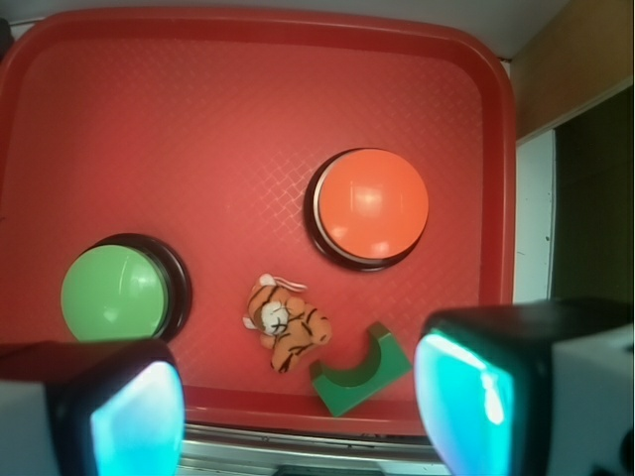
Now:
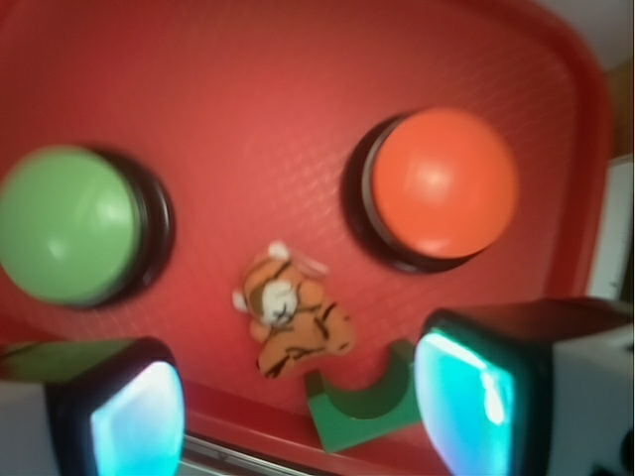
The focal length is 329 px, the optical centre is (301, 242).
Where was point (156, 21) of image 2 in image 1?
[137, 127]
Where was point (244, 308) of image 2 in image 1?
[253, 327]
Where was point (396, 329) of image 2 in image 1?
[370, 316]
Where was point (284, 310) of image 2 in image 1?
[279, 322]
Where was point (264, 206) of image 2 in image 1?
[250, 248]
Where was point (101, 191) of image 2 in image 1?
[132, 268]
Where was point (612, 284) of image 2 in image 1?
[547, 238]
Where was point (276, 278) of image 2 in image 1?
[269, 300]
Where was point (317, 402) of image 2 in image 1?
[319, 381]
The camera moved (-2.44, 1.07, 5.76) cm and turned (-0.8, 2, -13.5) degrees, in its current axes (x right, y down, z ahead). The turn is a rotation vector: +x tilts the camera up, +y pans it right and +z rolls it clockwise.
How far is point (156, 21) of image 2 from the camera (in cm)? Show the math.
Match in image 1: (137, 127)
Lens distortion: too large to triangulate
Depth by eye ≈ 18.5 cm
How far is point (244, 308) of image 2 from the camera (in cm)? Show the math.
Match in image 1: (253, 327)
Lens distortion: small
Corrected for the turn = (253, 327) rotated by (0.8, -2, 13.5) degrees = (223, 308)
Shift in x = 223 − 244 = -21 px
Pixels from centre = 223 − 301 = -78 px
Depth = (focal length × move right − pixels from centre × move ahead) ÷ shift = (329 × (-2.44) − (-78) × 5.76) ÷ (-21) = (-802.76 − (-449.28)) ÷ (-21) = -353.48 ÷ (-21) = 16.8 cm
